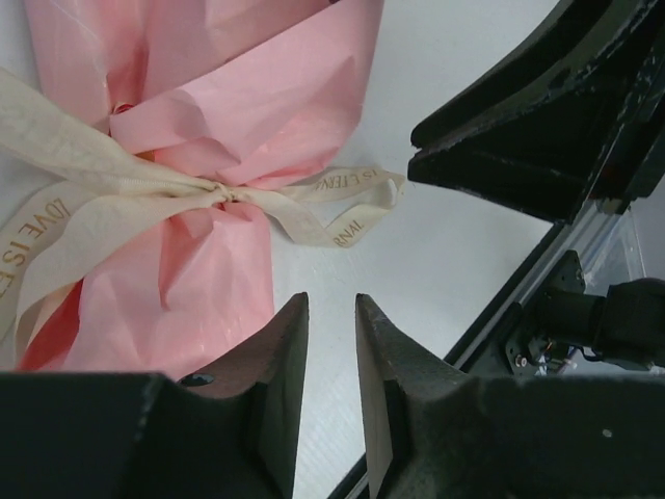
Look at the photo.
Operator: Determine the distance from the spot at (147, 287) to the spot at (29, 359). Answer in mm. Return JSON.
Robot: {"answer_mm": 64}
Operator: Are the camera and the spot at (147, 287) separated by more than 100 mm? Return JSON.
Robot: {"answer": true}
Operator: Give me the depth of the spot at (73, 357). Answer in mm. Return JSON.
Robot: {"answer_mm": 172}
Operator: Now determine: the spot at (587, 149) or the spot at (148, 363), which is farther from the camera? Return JSON.
Robot: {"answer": "spot at (148, 363)"}
Operator: Using depth, how far is the spot at (301, 422) from the spot at (73, 357)? Answer in mm. Return JSON.
Robot: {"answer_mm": 188}
